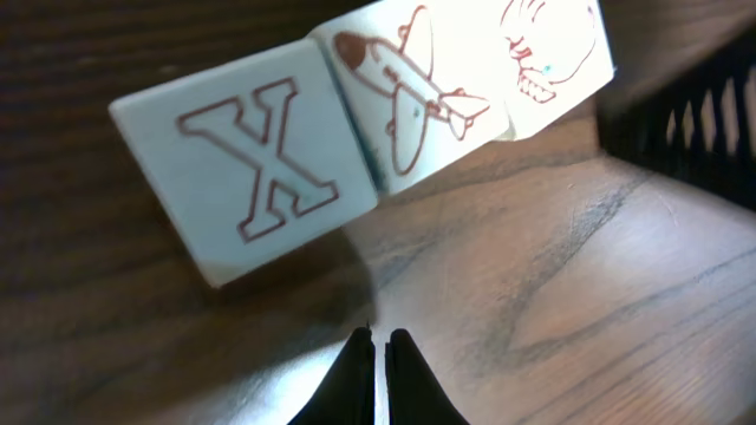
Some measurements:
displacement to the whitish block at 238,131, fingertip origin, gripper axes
Left: 0.8 in, up: 2.3 in and back: 0.7 in
